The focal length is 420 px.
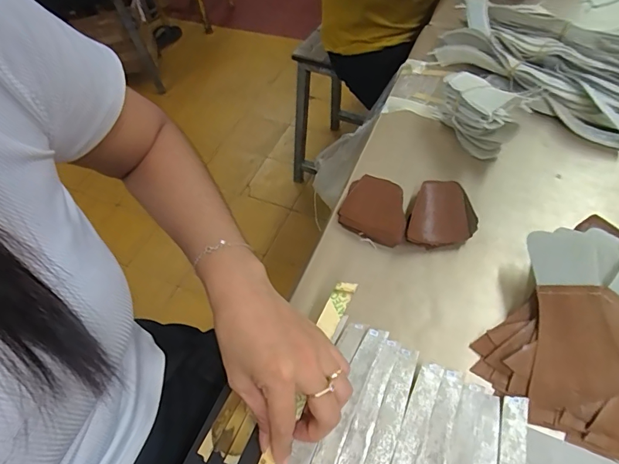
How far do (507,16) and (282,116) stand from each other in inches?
44.97

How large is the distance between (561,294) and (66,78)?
0.407 meters

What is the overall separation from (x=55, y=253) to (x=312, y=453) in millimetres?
228

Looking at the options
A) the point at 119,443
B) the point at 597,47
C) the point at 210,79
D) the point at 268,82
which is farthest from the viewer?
the point at 210,79

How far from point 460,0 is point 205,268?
56.5 cm

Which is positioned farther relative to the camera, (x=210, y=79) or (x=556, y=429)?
(x=210, y=79)

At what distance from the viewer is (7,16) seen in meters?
0.213

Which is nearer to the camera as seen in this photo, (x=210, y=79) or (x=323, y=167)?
(x=323, y=167)

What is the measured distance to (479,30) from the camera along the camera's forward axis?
2.024 ft

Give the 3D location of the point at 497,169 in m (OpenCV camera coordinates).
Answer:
(0.229, -0.076, 0.509)

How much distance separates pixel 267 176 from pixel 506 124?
113.8cm

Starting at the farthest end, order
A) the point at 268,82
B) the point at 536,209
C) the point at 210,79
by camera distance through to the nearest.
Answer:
the point at 210,79
the point at 268,82
the point at 536,209

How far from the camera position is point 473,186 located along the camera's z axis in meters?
0.491

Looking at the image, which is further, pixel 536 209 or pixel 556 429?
pixel 536 209

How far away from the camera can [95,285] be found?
0.809 feet

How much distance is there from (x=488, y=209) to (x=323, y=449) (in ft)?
1.019

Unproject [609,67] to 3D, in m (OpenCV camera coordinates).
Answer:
(0.384, -0.210, 0.537)

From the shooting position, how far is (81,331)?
0.738 ft

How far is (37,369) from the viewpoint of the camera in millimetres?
213

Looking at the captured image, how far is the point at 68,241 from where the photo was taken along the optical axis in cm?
24.0

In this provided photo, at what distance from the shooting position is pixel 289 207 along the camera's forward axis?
143.8 centimetres

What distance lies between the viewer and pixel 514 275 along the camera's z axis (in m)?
0.426

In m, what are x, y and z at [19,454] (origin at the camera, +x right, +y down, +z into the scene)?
(-0.143, 0.110, 0.207)
